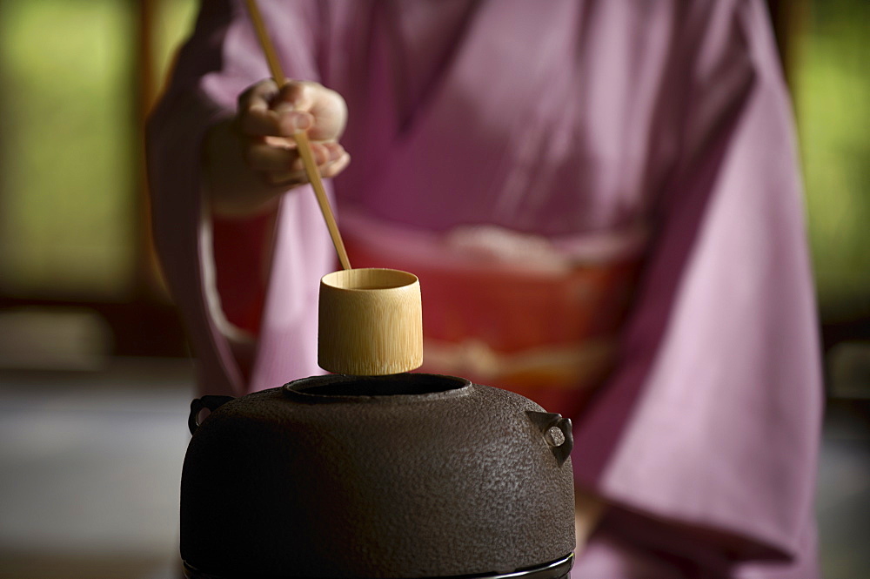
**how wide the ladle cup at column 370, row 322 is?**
I'd put it at 0.061 meters.

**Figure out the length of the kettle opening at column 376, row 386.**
It measures roughly 0.118 meters.

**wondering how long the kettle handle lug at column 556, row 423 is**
About 0.034 meters, I think.

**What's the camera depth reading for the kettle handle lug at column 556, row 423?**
It's 0.870 meters away.

